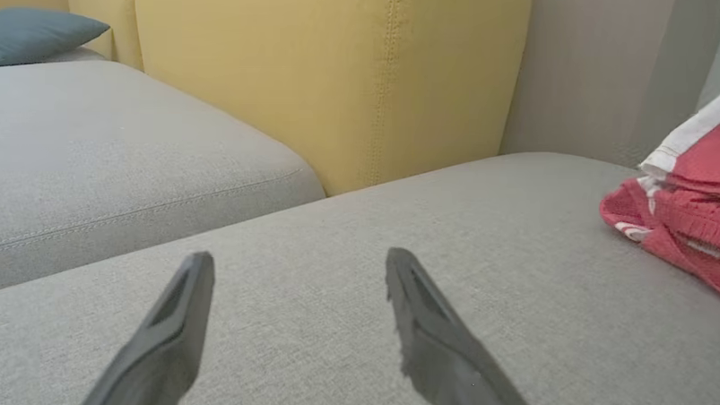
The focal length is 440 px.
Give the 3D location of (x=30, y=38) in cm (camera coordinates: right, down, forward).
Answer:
(-100.6, -51.2, 122.2)

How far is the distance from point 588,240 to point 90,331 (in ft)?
1.188

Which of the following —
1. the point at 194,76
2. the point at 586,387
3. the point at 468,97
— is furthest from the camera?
the point at 194,76

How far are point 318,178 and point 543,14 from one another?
42.1 centimetres

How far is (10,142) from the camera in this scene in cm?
53.1

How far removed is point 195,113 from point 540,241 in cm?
60.8

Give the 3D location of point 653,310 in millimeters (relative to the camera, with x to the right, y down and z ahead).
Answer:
(180, 67, 289)

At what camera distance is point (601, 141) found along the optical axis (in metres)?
0.701

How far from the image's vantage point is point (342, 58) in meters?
0.601

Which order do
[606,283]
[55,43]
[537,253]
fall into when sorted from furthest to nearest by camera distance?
1. [55,43]
2. [537,253]
3. [606,283]

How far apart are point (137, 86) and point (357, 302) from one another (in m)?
0.887

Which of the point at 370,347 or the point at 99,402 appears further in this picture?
the point at 370,347

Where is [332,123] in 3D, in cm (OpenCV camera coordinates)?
(-4.2, -11.6, 64.8)

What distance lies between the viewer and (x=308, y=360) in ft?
0.717

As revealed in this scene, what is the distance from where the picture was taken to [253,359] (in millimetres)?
216

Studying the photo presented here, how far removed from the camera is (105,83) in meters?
0.931

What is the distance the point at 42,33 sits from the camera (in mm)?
1260

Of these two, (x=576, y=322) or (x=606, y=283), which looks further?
(x=606, y=283)

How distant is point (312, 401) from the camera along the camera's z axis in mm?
196

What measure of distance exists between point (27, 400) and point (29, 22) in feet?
5.171

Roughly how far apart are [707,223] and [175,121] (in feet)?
2.153

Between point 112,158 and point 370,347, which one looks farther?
point 112,158

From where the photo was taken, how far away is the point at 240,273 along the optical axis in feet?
0.951
